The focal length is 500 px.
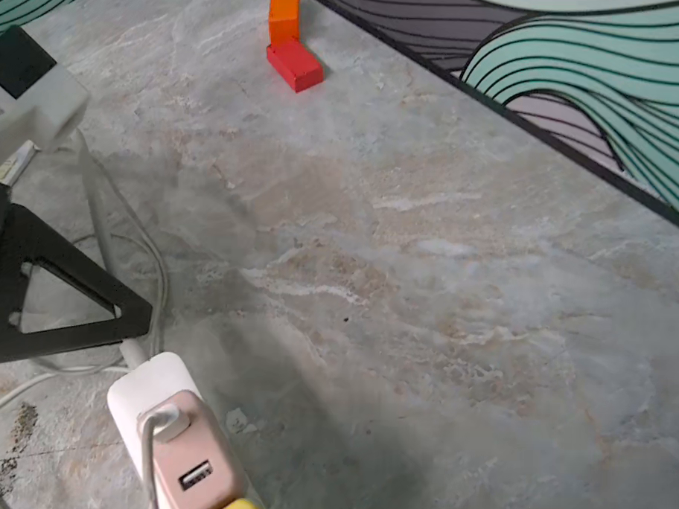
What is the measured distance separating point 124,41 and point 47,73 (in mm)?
329

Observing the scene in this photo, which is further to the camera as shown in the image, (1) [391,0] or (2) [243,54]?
(1) [391,0]

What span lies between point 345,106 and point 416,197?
4.46 inches

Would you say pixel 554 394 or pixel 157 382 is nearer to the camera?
pixel 157 382

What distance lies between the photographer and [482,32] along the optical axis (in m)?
0.480

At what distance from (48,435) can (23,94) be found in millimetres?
188

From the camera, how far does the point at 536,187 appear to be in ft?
1.299

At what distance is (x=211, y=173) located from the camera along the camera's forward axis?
1.327 feet

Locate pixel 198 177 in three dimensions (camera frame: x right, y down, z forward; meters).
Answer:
(-0.117, -0.058, 0.402)

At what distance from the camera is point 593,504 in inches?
10.63

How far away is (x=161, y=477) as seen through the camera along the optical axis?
0.584 feet

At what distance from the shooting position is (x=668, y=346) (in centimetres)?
32.3

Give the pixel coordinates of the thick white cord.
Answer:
(95,203)

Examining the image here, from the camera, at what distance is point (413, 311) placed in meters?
0.331

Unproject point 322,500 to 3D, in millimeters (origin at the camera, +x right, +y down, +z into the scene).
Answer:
(-10, 124, 264)

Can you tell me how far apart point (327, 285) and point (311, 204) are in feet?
0.230

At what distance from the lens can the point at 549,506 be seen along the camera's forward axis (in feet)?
0.882

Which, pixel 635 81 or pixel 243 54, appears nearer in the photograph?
pixel 635 81
